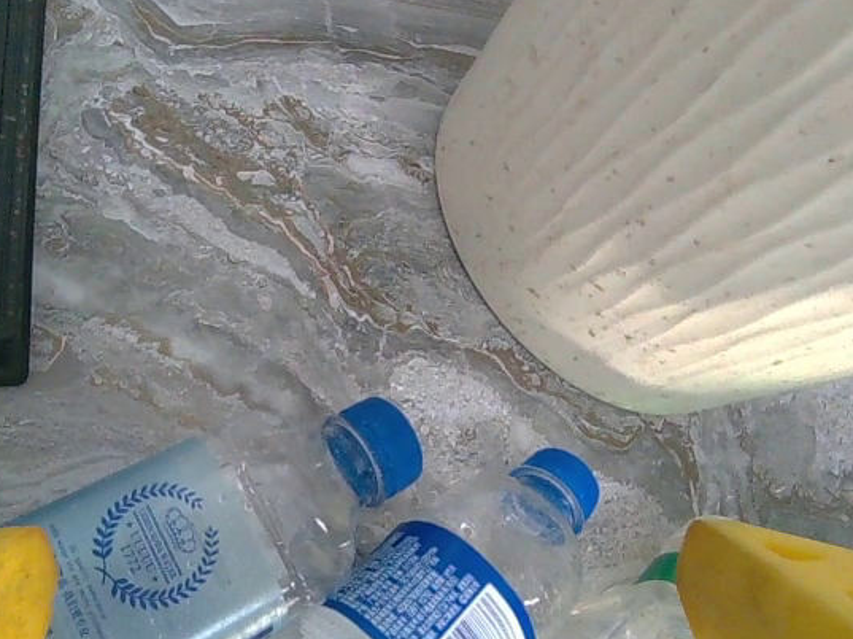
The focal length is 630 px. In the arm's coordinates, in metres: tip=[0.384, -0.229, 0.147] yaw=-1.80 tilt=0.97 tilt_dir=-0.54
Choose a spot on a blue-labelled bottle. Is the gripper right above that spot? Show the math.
Blue-labelled bottle: at (434, 619)
Spot straight below the gripper: (246, 587)
Error right in the picture ≈ 0.051 m
Error up in the picture ≈ -0.007 m
Picture right, in the arm's axes = (cos(yaw), sin(yaw)) = (cos(-1.80), sin(-1.80)) = (-0.227, -0.974)
Picture up, in the arm's axes = (-sin(yaw), cos(yaw)) = (0.974, -0.227)
Move = error right × picture right + error up × picture up = 0.051 × (-0.227, -0.974) + (-0.007) × (0.974, -0.227) = (-0.018, -0.048) m
Goal = tip + move = (0.384, -0.229) + (-0.018, -0.048) = (0.366, -0.277) m
Distance to move = √((-0.018)² + (-0.048)²) = 0.051 m
Lined up (within 0.02 m)? 0.051 ≥ 0.02, so no
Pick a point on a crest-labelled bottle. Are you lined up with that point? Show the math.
Crest-labelled bottle: at (156, 571)
Spot straight below the gripper: (246, 587)
Error right in the picture ≈ -0.022 m
Error up in the picture ≈ 0.003 m
Picture right, in the arm's axes = (cos(yaw), sin(yaw)) = (cos(-1.80), sin(-1.80)) = (-0.227, -0.974)
Picture up, in the arm's axes = (-sin(yaw), cos(yaw)) = (0.974, -0.227)
Move = error right × picture right + error up × picture up = -0.022 × (-0.227, -0.974) + 0.003 × (0.974, -0.227) = (0.008, 0.021) m
Goal = tip + move = (0.384, -0.229) + (0.008, 0.021) = (0.392, -0.208) m
Distance to move = √(0.008² + 0.021²) = 0.022 m
Lined up (within 0.02 m)? 0.022 ≥ 0.02, so no
